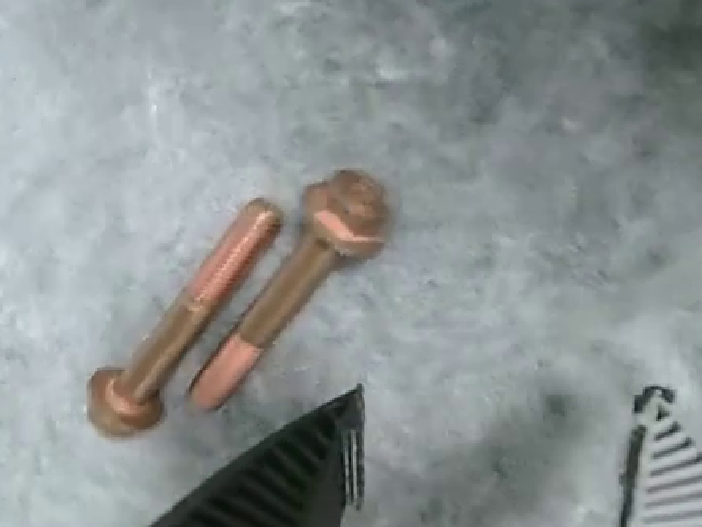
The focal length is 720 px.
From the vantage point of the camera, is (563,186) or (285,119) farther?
(285,119)

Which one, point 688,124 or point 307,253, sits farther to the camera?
point 307,253

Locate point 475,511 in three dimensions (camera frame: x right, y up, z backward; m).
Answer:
(0.029, -0.058, -0.165)

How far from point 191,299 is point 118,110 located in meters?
0.05

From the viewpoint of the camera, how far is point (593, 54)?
13.3cm

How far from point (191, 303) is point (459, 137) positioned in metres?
0.07

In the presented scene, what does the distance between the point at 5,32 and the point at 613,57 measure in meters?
0.14

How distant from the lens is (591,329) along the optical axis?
0.474 ft

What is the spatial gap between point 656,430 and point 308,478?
52 millimetres

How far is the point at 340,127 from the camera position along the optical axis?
0.509ft

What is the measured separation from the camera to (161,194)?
178 mm

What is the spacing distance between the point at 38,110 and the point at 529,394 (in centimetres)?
13.9

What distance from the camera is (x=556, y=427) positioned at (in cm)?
15.3

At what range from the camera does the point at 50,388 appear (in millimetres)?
209

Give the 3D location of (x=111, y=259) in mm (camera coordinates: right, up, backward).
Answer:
(-61, 1, -189)

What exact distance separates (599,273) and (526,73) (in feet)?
0.14

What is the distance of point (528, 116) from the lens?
140mm

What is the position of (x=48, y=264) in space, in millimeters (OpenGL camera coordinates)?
(-81, 0, -198)

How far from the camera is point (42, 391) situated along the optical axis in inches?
8.30

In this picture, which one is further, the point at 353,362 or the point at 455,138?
the point at 353,362

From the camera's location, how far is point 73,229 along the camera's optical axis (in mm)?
192
